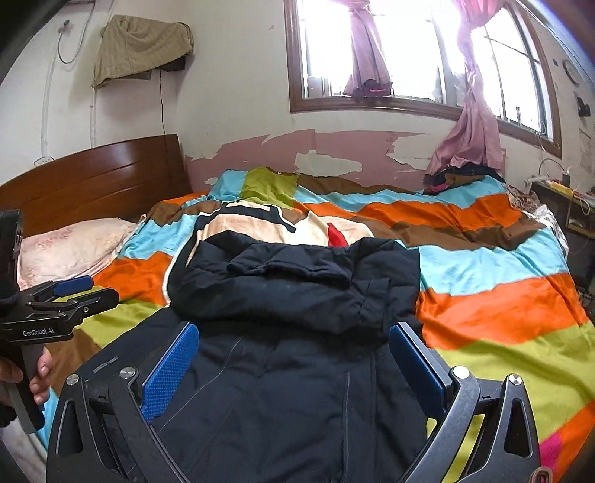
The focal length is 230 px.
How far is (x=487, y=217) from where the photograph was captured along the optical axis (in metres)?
0.64

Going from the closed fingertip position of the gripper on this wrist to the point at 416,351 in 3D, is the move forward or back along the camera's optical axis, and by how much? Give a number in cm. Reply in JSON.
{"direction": "back", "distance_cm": 4.9}

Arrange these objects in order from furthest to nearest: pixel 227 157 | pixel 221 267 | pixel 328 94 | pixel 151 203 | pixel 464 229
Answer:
pixel 227 157 → pixel 151 203 → pixel 328 94 → pixel 464 229 → pixel 221 267

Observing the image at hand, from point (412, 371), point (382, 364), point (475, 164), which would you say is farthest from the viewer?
point (475, 164)

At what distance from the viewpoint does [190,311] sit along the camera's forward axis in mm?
429

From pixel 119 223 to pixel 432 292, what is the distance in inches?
45.34

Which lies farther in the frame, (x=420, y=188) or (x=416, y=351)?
(x=420, y=188)

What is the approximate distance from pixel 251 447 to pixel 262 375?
0.12m

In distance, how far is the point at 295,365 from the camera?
0.29 metres

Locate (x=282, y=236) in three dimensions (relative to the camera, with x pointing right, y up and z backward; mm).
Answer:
(-32, 61, -638)

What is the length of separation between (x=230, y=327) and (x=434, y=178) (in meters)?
1.10

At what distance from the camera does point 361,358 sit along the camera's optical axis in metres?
0.31

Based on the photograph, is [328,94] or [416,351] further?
[328,94]

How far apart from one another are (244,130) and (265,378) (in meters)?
1.39

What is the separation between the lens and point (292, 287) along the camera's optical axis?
397 millimetres

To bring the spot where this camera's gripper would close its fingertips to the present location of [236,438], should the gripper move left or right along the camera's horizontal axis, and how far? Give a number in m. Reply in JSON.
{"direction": "left", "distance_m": 0.062}

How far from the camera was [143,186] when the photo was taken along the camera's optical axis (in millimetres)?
1145

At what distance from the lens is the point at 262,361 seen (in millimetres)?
312

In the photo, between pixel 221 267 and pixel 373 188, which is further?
pixel 373 188

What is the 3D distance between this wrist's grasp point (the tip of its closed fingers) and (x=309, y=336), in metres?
0.23

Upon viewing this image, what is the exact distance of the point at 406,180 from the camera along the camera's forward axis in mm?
1065

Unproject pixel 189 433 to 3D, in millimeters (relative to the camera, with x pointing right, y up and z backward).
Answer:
(-118, -195, -180)

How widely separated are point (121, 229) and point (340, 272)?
0.90 m

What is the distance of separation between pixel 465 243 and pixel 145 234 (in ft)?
3.77

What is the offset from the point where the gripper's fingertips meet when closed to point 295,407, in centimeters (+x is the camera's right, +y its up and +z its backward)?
(0.1, -13.3, -9.1)

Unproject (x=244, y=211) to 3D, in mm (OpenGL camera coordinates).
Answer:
(-166, 158, -743)

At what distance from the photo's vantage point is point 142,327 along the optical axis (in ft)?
1.19
